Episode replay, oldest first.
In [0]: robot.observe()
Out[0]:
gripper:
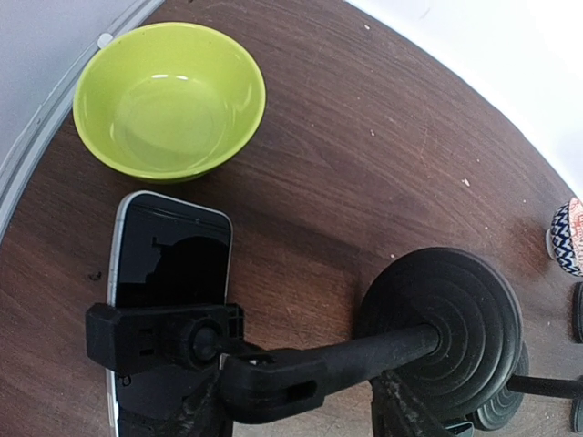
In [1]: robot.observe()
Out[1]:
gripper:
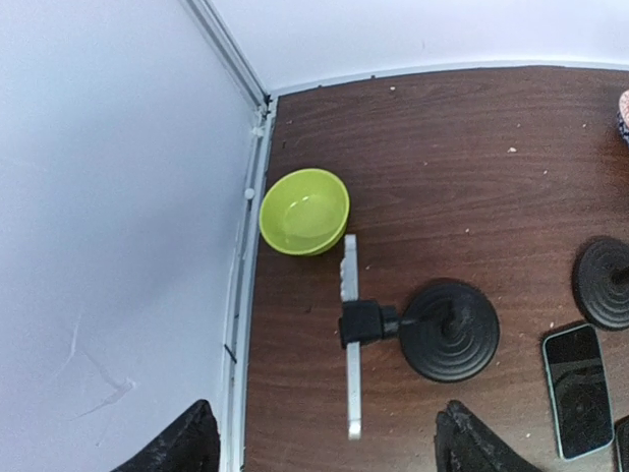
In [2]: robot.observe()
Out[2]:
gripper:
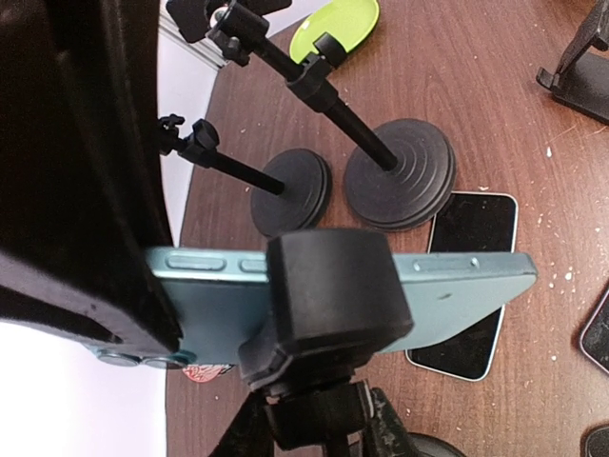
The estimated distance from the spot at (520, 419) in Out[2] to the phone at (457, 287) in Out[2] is 20 cm.
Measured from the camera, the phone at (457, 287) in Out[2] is 7 cm away.
